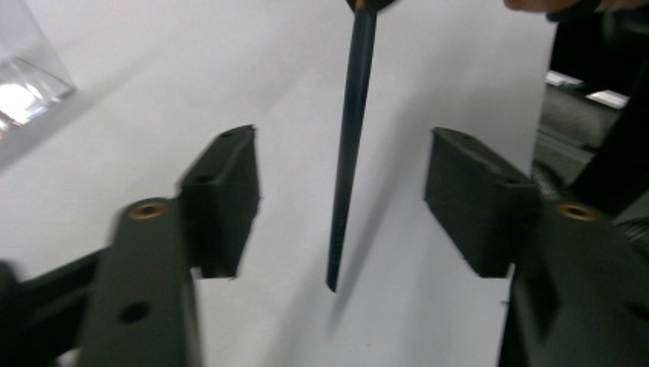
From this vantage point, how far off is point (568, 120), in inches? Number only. 60.1
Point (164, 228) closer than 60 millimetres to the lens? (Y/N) N
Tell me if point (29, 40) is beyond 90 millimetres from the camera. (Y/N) Y
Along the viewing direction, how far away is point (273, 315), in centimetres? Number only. 15.9
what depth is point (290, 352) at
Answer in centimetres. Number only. 15.1
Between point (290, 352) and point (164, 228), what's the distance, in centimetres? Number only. 10.6
